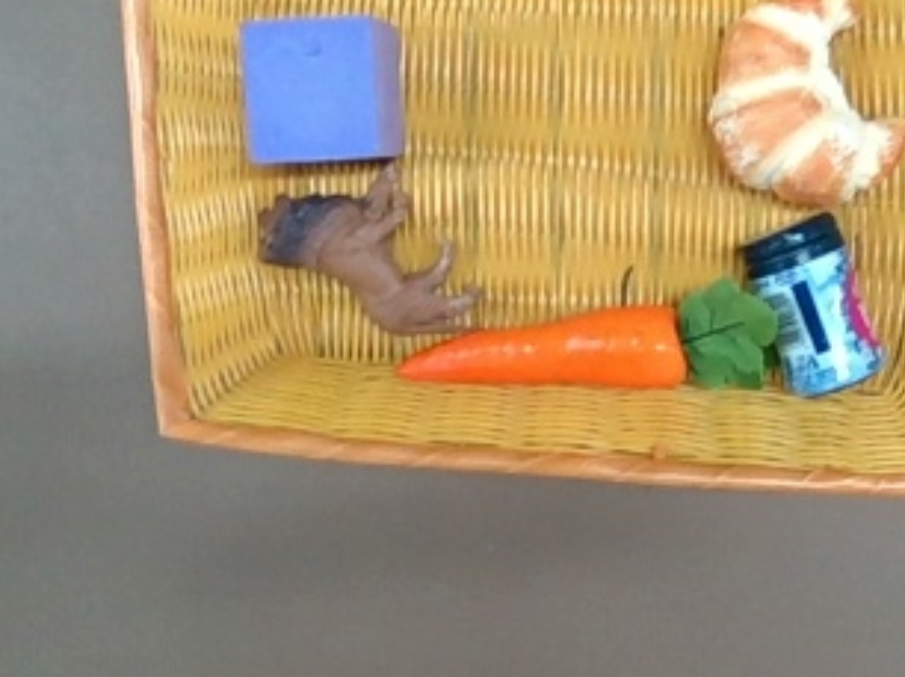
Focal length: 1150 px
Does the right side of the frame lie nearer to the carrot than the left side does?
yes
Ranked by vertical place in the image, with rank 1 nearest the top edge, which of the brown toy animal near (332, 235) or the carrot has the higher-numbered rank?
the carrot
With x counting up from the image's left edge, would assigning the carrot's x to the brown toy animal by mistake give an x that is too large or too small?
too large
